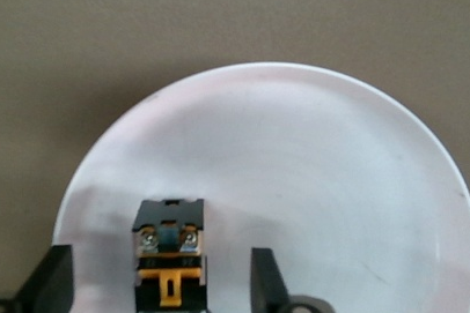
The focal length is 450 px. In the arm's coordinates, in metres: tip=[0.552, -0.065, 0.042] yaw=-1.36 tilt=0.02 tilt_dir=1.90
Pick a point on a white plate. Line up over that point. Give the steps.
White plate: at (310, 168)
Going straight down, the gripper lands at: (167, 252)
Offset right in the image ~ 0.064 m
Offset up in the image ~ 0.026 m
Image right, in the arm's axes = (cos(yaw), sin(yaw)) = (cos(-1.36), sin(-1.36)) = (0.209, -0.978)
Image up, in the arm's axes = (-sin(yaw), cos(yaw)) = (0.978, 0.209)
Move = offset right * image right + offset up * image up = 0.064 * (0.209, -0.978) + 0.026 * (0.978, 0.209) = (0.039, -0.057) m
Target = tip + move = (0.552, -0.065) + (0.039, -0.057) = (0.591, -0.122) m
Length of the move = sqrt(0.039**2 + (-0.057)**2) = 0.069 m
Lined up already (within 0.02 m)? 0.069 >= 0.02, so no
